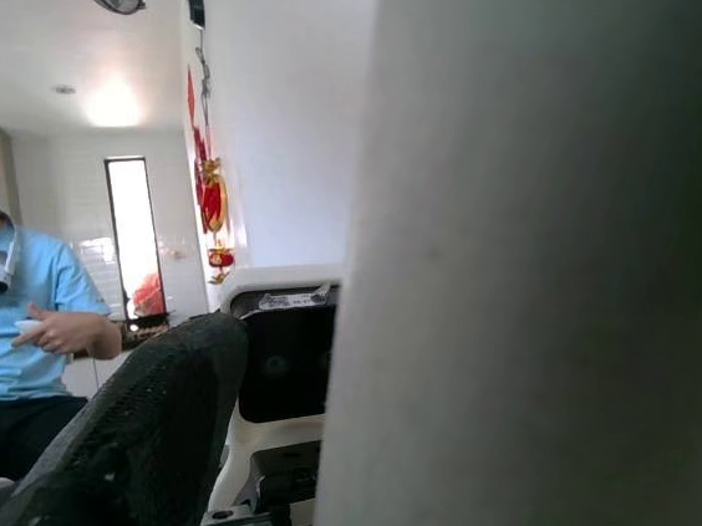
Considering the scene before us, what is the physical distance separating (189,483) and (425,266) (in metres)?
0.05

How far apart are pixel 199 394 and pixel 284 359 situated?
0.133 feet

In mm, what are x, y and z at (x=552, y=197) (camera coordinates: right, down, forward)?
(22, -7, 54)

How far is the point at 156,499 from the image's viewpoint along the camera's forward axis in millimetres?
66

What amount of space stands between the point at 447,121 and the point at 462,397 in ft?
0.12

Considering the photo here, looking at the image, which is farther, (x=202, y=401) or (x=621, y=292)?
(x=202, y=401)

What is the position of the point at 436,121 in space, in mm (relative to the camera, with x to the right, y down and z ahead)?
(11, -19, 67)

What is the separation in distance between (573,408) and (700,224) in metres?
0.02

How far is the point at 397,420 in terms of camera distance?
0.06m

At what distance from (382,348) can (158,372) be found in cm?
3.0

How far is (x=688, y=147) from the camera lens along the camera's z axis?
0.05m

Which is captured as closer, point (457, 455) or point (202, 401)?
point (457, 455)

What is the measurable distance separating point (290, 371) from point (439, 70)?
0.07 meters

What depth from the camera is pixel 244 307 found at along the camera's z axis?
4.55 inches

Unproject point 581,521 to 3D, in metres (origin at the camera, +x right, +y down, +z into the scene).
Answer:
(0.025, 0.028, 0.054)

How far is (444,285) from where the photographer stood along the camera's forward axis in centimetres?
6.0

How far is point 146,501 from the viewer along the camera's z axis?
0.06 metres

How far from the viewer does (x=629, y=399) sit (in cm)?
5.0

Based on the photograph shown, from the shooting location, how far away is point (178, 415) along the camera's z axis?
6.9 cm

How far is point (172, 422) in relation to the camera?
0.07m
